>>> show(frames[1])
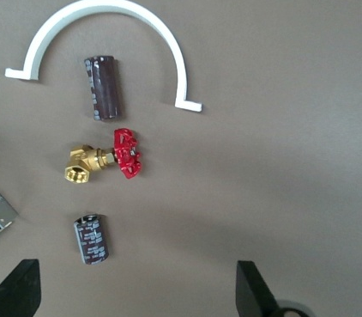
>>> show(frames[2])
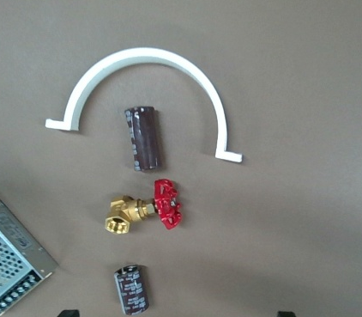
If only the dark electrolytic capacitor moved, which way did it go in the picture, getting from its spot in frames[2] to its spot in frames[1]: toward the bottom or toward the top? toward the top
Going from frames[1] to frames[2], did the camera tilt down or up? up
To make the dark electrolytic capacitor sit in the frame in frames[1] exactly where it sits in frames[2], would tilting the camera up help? yes
